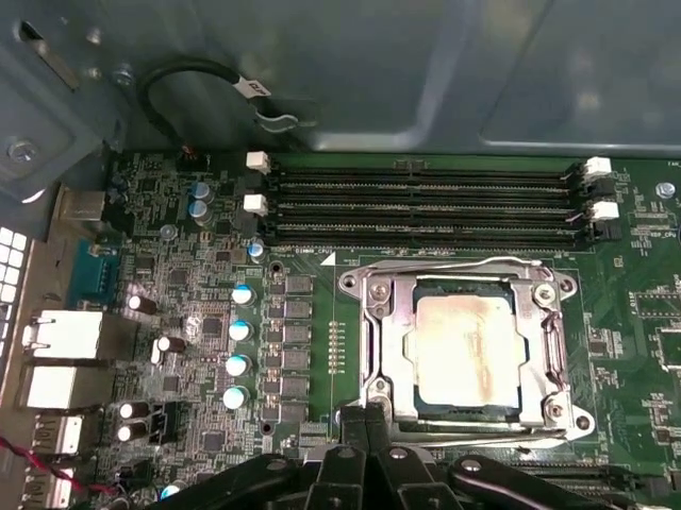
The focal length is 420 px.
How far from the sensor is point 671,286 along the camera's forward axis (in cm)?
18.2

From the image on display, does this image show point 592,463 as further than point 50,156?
Yes

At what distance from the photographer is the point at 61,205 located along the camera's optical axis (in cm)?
16.4

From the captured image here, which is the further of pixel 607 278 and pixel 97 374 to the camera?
pixel 607 278

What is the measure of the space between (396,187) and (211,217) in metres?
0.085

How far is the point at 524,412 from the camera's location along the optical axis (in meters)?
0.162

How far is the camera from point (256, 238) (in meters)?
0.184

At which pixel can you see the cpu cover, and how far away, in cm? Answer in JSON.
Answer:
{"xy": [395, 352], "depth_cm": 16.9}

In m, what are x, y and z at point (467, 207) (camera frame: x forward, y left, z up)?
(0.191, -0.059, 0.023)

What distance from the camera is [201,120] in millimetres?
178

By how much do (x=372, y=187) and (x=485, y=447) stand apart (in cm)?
11.8

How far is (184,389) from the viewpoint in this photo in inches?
6.76

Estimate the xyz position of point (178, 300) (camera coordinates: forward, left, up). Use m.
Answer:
(0.181, 0.069, -0.018)

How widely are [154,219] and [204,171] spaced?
0.104ft

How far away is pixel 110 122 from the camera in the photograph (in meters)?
0.151

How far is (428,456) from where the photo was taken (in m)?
0.118

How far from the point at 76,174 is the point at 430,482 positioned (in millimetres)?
171

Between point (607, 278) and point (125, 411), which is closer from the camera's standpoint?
point (125, 411)
